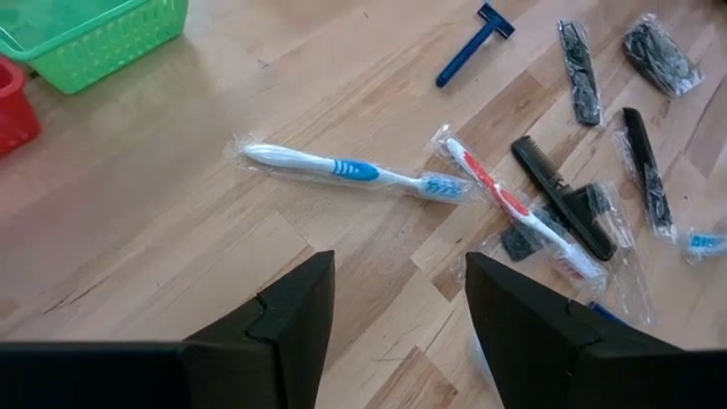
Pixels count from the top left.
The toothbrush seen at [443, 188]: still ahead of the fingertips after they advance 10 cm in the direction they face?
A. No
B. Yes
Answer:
B.
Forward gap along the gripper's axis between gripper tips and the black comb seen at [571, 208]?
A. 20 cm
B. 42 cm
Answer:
A.
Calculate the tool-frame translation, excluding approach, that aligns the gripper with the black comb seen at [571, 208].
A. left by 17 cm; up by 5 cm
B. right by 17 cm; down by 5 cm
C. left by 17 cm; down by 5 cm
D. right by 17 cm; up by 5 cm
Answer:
B.
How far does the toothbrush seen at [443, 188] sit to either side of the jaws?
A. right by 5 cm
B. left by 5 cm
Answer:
A.
